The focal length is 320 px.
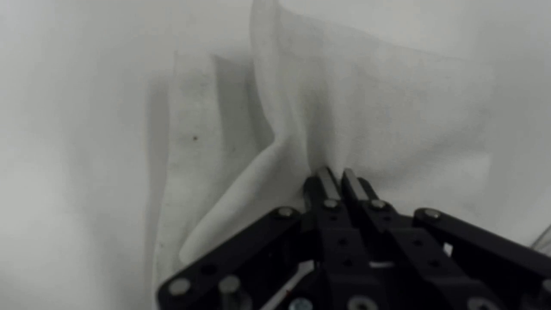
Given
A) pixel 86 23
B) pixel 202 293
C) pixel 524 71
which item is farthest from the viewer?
pixel 524 71

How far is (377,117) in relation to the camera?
6.46 inches

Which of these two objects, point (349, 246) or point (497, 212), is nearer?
point (349, 246)

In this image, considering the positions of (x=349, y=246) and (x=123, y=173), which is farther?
(x=123, y=173)

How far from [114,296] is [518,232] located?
0.232 metres

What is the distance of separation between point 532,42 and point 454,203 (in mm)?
103

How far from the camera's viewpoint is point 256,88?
0.165m

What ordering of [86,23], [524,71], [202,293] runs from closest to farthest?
[202,293]
[86,23]
[524,71]

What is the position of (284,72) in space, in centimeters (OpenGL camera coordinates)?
(0.4, 4.3, -16.2)

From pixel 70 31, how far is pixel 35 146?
6.0 centimetres

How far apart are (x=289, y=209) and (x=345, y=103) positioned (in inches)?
2.73

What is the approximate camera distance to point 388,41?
0.557ft

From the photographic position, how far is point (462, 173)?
0.177 meters

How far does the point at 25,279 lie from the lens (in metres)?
0.163

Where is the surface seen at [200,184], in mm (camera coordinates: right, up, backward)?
(-40, -15, -168)

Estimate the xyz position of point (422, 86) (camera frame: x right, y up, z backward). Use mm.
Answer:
(77, 37, -166)

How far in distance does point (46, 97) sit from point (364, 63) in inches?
6.38

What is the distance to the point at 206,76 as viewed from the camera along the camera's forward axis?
0.160m

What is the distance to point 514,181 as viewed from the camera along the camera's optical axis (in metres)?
0.186

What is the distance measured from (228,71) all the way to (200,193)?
0.066 meters

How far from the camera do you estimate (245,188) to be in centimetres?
16.4

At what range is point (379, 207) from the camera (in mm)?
128

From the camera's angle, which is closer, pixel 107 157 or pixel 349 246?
pixel 349 246
